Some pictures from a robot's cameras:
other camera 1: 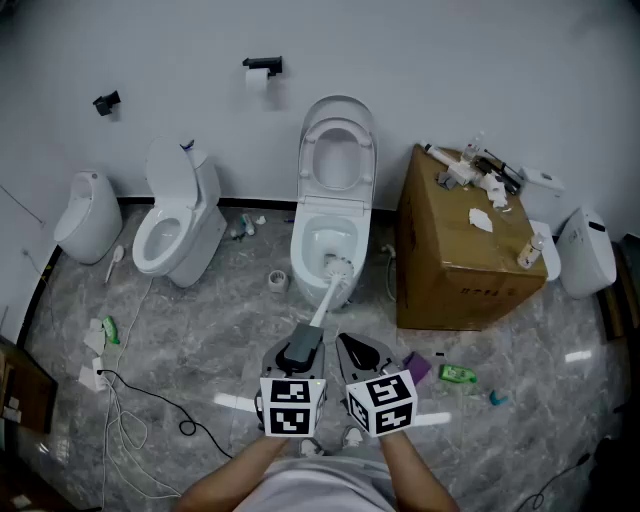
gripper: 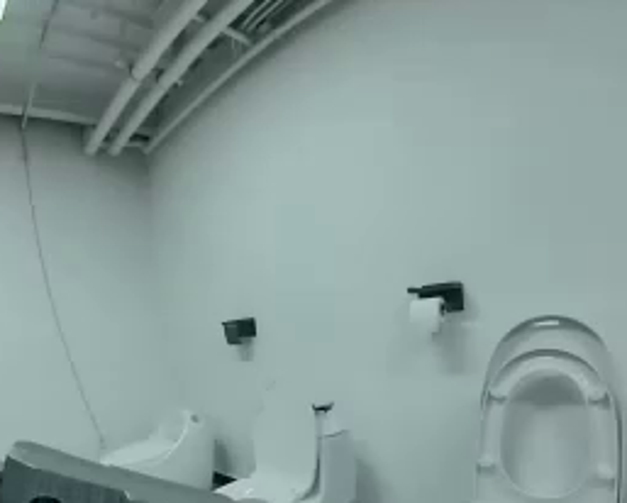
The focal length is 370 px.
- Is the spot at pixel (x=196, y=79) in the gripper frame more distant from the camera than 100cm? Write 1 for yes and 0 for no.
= 1
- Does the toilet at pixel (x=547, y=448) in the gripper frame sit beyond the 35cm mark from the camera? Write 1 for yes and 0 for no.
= 1
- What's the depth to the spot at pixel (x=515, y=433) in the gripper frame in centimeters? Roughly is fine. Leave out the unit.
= 83
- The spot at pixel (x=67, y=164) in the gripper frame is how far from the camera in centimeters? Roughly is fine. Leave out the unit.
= 257
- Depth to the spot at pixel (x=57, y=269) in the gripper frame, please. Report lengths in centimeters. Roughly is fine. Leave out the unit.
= 234
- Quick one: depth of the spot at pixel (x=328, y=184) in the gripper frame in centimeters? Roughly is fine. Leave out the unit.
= 170
